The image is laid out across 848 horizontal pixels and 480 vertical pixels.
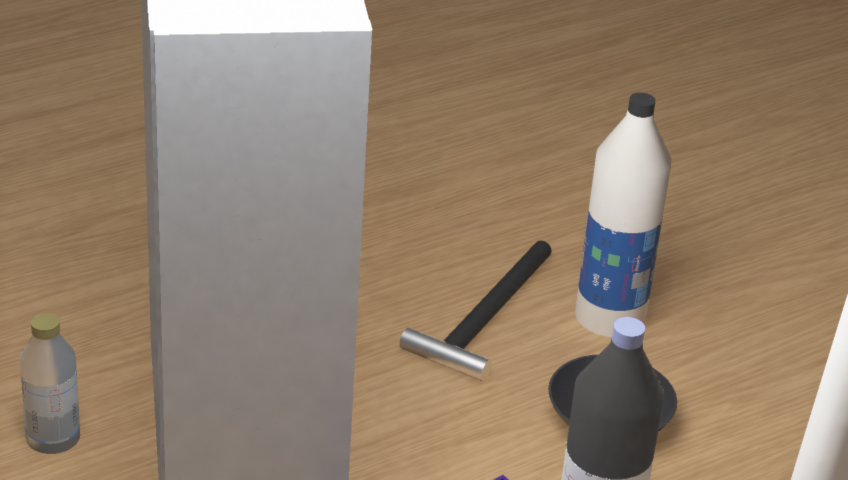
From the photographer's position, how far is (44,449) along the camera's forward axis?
6.709ft

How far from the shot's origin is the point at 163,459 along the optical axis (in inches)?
72.08

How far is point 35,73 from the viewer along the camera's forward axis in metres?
2.710

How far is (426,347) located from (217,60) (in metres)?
0.715

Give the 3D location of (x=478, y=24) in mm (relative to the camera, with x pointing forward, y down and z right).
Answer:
(2915, -336, 85)

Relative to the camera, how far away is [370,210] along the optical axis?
2.475 meters

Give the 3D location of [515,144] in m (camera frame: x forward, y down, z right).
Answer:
(2.632, -0.134, 0.129)

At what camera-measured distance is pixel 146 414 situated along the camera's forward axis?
211.2 centimetres

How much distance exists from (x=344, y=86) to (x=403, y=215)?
0.869 meters

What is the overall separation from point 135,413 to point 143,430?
3.1 cm

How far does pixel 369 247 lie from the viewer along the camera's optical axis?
2.405 metres

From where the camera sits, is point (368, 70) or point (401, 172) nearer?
point (368, 70)

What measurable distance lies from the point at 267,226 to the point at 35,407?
18.67 inches

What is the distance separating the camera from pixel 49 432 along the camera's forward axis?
203.0cm

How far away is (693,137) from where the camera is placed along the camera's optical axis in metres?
2.677

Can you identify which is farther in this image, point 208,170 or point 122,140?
point 122,140

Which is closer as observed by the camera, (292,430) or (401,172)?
(292,430)

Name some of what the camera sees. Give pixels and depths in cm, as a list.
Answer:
- hammer (476, 320): 225.3 cm
